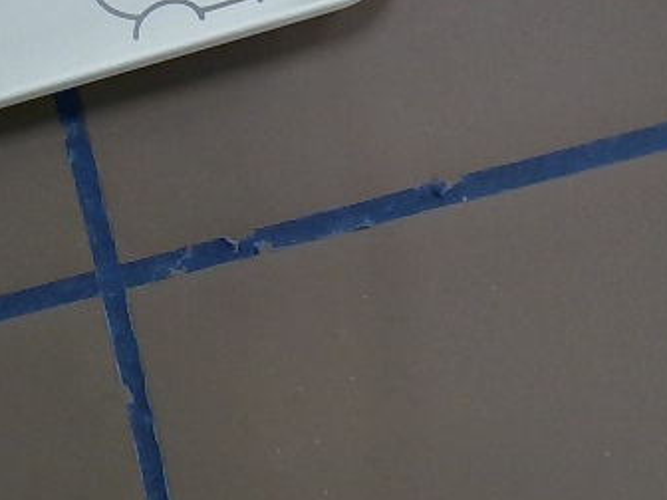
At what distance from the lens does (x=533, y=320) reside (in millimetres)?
340

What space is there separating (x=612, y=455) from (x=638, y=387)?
0.085ft

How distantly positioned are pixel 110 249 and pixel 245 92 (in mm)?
80

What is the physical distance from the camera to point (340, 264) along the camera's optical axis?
34.6 centimetres

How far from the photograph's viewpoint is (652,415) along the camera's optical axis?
334 mm

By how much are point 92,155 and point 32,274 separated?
0.170ft

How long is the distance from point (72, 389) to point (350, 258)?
0.387 feet

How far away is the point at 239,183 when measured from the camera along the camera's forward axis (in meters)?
0.35

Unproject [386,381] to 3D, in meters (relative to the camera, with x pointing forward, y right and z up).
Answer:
(0.340, 0.019, -0.049)

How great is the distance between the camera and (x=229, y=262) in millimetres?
348

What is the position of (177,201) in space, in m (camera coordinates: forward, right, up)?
(0.351, -0.060, 0.019)

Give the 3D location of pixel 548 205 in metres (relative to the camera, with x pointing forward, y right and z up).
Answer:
(0.344, 0.079, 0.016)

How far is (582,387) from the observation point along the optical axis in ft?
1.10

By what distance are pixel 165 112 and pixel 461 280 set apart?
130 mm

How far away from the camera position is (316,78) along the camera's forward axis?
0.35 metres

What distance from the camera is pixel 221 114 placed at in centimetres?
35.4

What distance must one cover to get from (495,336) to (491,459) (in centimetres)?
4.5

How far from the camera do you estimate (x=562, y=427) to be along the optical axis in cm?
33.6
